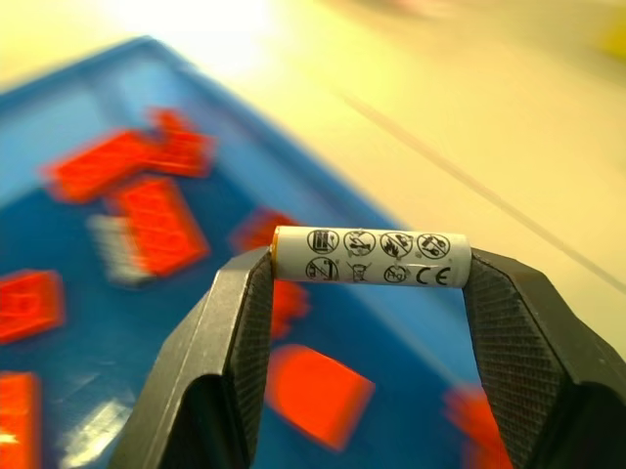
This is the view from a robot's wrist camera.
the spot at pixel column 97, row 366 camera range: 178 mm.
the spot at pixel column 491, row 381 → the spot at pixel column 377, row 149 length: 215 mm.
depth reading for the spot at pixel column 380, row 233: 96 mm.
